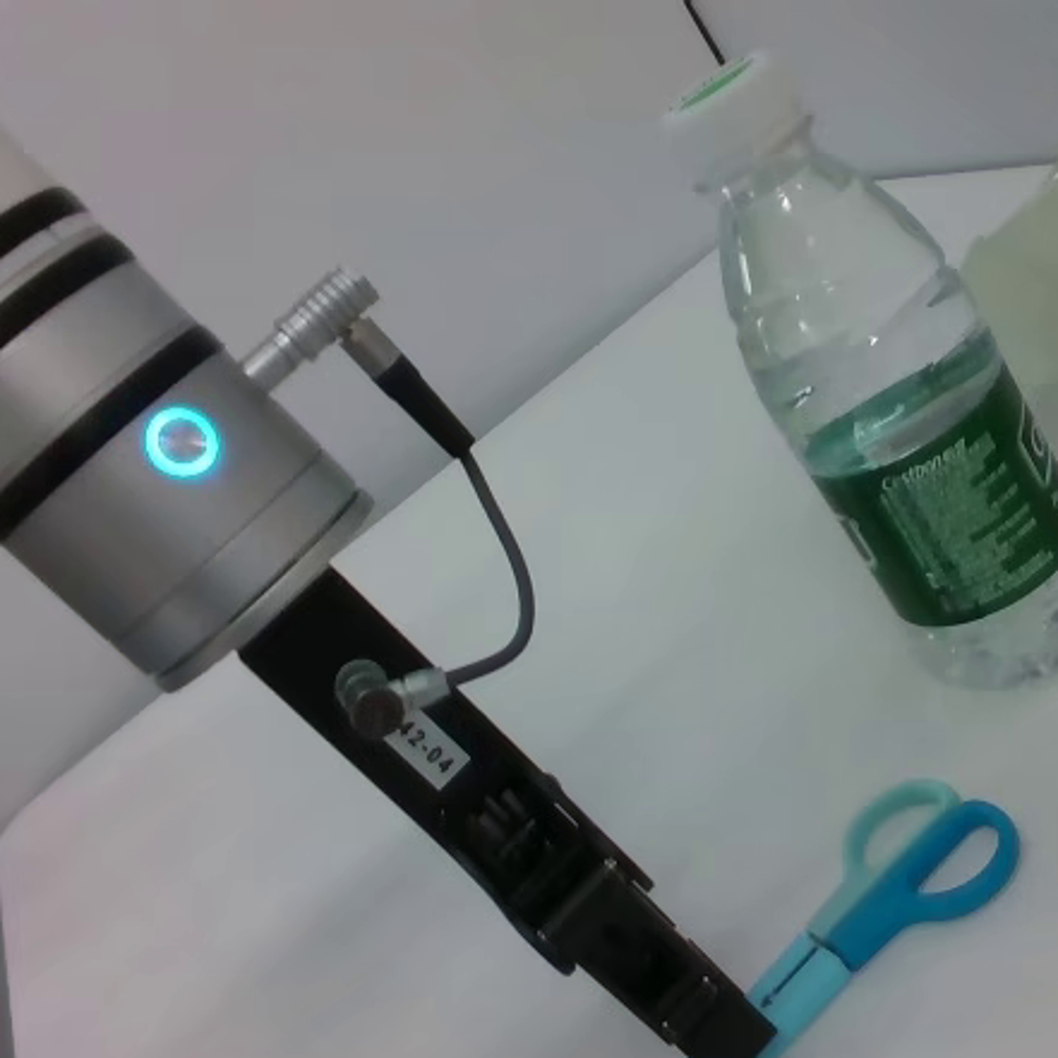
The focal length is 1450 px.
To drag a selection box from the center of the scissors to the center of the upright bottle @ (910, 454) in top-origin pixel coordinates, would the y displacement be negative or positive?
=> Negative.
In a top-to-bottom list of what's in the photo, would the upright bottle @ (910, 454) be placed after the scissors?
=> No.
